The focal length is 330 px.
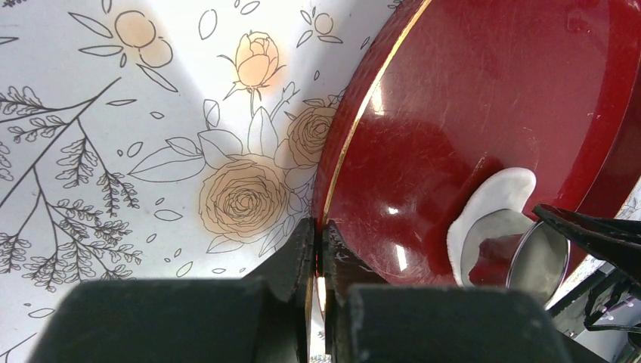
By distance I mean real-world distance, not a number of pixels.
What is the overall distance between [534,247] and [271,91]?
17.9cm

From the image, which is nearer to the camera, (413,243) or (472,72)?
(472,72)

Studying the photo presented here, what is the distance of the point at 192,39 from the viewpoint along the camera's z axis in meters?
0.10

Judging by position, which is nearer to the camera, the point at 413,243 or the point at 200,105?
the point at 200,105

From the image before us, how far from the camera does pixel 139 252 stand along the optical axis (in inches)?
4.98

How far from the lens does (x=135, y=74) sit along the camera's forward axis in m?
0.10

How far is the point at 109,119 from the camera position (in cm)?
10.4

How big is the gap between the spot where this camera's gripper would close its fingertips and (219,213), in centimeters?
4.3

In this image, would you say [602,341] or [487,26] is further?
[602,341]

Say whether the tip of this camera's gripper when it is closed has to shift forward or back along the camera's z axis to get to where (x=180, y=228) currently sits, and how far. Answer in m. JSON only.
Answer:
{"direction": "back", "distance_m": 0.019}

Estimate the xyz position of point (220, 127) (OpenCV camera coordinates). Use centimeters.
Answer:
(-3.8, -2.1, 12.1)

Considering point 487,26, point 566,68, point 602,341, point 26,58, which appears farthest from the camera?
point 602,341

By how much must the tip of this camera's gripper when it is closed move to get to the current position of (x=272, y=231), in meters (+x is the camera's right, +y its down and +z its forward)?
(-0.021, 0.003, 0.003)

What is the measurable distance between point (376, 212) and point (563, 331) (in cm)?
46.3

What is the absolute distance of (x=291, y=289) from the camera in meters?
0.07

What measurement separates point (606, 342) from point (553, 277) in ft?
1.65

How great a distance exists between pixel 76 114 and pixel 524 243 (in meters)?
0.22

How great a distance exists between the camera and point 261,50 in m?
0.12

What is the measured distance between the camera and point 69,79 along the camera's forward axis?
9.5 centimetres

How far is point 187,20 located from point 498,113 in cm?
16.1

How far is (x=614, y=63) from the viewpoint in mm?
198

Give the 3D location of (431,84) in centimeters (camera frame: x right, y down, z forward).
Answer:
(5.1, -4.7, 15.1)

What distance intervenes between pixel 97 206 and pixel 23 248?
2.6 cm

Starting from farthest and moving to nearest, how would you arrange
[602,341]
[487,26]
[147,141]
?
[602,341]
[487,26]
[147,141]

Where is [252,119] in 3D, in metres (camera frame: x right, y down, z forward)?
(-0.027, -0.025, 0.125)

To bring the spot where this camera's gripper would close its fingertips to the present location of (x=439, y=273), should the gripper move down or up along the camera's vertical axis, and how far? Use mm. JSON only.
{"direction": "down", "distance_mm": 42}

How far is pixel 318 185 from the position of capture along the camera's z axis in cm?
14.0
